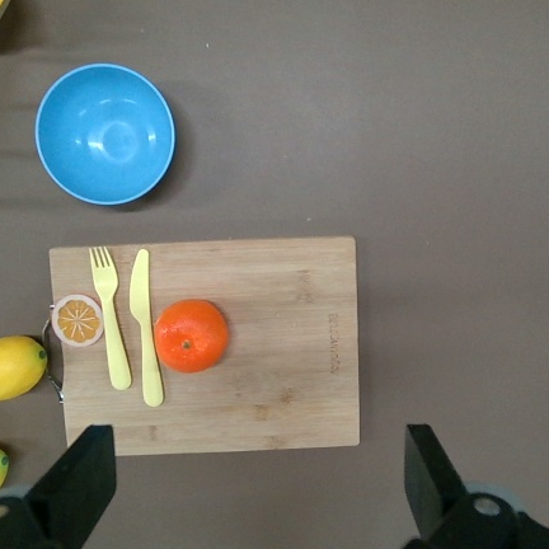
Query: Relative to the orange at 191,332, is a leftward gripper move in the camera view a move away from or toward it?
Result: toward
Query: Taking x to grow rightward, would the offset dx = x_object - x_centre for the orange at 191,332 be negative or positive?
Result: negative
